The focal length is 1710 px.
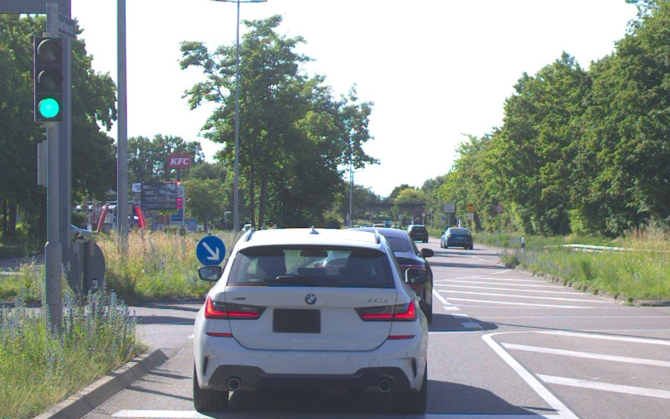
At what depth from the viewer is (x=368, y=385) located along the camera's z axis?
1214 cm

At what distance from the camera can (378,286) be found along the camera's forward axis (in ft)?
40.3

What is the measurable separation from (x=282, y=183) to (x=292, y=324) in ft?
211

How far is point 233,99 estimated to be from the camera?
3018 inches

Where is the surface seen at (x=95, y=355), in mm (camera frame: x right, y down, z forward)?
(-2175, 1317, 15623)

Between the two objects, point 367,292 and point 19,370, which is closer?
point 367,292

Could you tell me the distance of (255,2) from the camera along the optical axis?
68.1m

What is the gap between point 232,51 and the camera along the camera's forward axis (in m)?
77.6

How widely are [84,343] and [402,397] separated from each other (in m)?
5.01

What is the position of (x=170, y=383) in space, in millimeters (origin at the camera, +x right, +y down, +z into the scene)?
(-1523, 1596, 15878)

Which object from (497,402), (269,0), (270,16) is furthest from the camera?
(270,16)

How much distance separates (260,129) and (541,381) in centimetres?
6042

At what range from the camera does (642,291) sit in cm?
3598

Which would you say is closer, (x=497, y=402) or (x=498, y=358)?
(x=497, y=402)

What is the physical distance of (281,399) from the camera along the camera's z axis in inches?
504

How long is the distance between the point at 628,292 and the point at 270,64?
132ft

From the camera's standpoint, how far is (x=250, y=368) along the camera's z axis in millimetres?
12160

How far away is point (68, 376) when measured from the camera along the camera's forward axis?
14292 millimetres

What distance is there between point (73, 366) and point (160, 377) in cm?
193

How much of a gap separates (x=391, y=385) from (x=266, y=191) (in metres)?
64.9

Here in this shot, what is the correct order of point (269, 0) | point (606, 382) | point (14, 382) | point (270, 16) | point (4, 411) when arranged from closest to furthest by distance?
point (4, 411)
point (14, 382)
point (606, 382)
point (269, 0)
point (270, 16)

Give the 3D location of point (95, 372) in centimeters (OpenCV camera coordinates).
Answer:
(-208, 140, 1495)

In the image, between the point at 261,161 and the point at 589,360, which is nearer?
the point at 589,360
